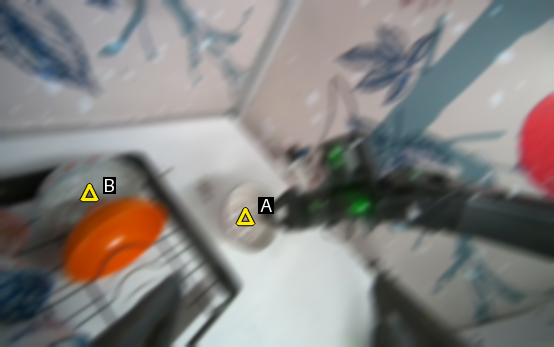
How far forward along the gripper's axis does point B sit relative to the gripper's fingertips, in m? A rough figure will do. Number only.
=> 0.20
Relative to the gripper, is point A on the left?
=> yes
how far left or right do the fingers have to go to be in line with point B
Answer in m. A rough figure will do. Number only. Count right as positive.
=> -0.29
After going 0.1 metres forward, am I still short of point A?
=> yes
